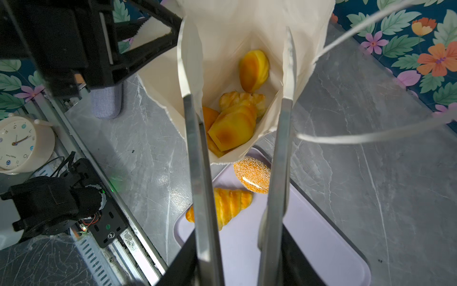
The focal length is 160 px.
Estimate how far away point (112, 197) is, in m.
0.39
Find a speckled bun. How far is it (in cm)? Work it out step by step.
Location: (251, 170)
Edges: (249, 189), (253, 158)
Size in the image = sqrt((253 - 249)^2 + (189 - 158)^2) = 31 px
Real size: about 6.4 cm
Depth = focal length * real size / size in the image = 160 * 6.4 / 31 = 33.0 cm
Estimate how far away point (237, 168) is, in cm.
35.8
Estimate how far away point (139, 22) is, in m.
0.15
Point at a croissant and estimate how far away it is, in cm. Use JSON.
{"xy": [234, 201], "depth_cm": 34.5}
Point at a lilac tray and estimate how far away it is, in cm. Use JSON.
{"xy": [332, 254], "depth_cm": 35.6}
